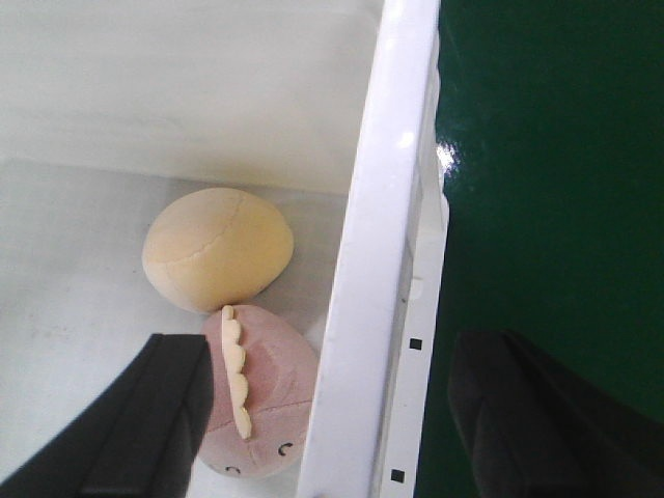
<question>Could you estimate how far the spot at <387, 327> is from the camera in millimetres? Number only.</question>
<answer>114</answer>
<question>Estimate the distance from the camera to the spot at <520, 453>. Give it in millimetres. Number only.</question>
<answer>79</answer>
<question>The spot at <444, 335> is how far from the camera in millimetres? Number only.</question>
<answer>330</answer>
<question>Is the spot at <495, 66> or the spot at <14, 105> the nearer one?</question>
<answer>spot at <14, 105></answer>
